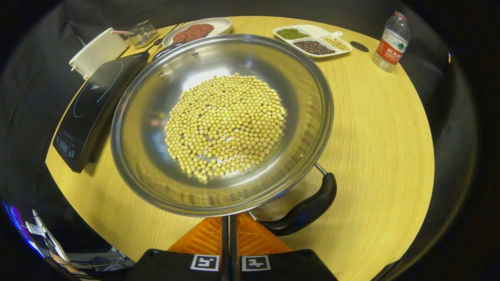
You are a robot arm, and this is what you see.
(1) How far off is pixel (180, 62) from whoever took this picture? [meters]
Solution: 0.207 meters.
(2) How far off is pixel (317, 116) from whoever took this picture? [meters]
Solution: 0.146 meters.
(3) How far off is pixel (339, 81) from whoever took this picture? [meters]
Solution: 0.246 meters.
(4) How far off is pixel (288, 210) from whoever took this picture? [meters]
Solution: 0.173 meters.
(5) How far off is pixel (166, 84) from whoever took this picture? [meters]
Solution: 0.212 meters.
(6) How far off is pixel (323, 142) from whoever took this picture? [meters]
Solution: 0.114 meters.
